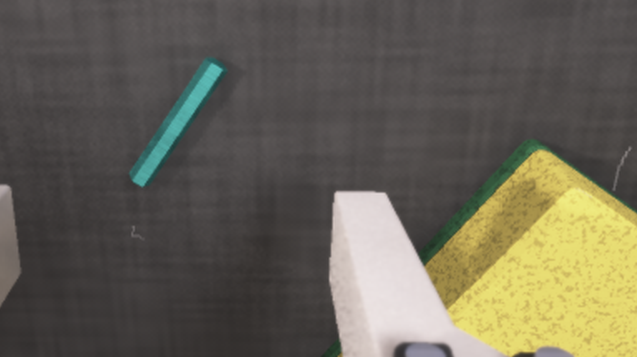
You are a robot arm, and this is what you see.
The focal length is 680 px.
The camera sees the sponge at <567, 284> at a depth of 17cm.
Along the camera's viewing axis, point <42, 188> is 19cm out.
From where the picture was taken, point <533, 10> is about 17cm away.
